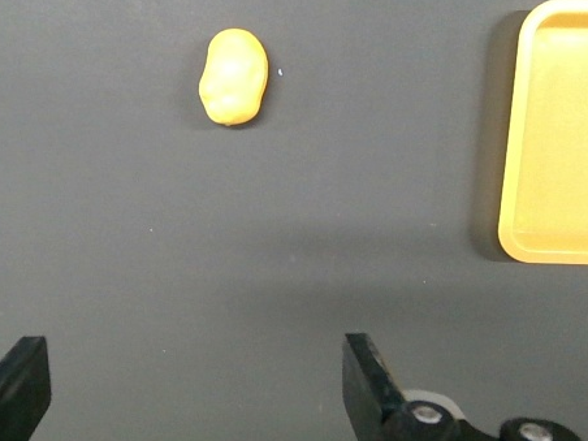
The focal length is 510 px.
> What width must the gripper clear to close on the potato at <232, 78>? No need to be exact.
7 cm
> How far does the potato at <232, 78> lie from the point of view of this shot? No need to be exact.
48 cm
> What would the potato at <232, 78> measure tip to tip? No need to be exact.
9 cm
